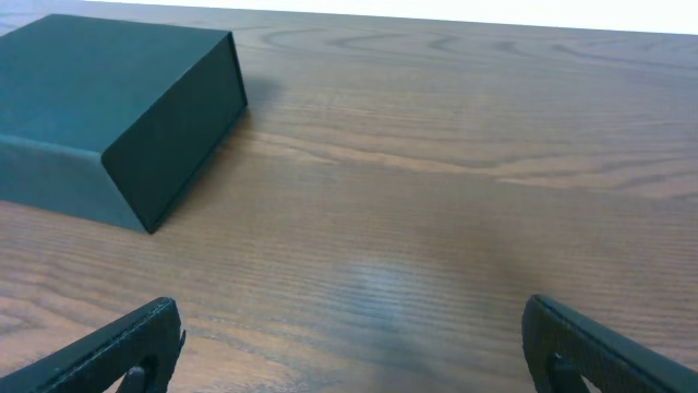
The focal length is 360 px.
### Say how much deeper the spot at 594,33 sits than the spot at 630,76.
A: 85 mm
B: 120 mm
A

### In terms of distance from the camera, does the spot at 666,209 exceed the spot at 375,34?
A: No
B: Yes
A

### Between the spot at 216,368 and the spot at 594,33, what's the distance?
A: 3792 mm
B: 1149 mm
C: 633 mm
D: 2087 mm
C

### Find the distance between the spot at 329,42 and the spot at 666,209.
A: 108 mm
B: 55 mm
C: 418 mm
D: 212 mm
C

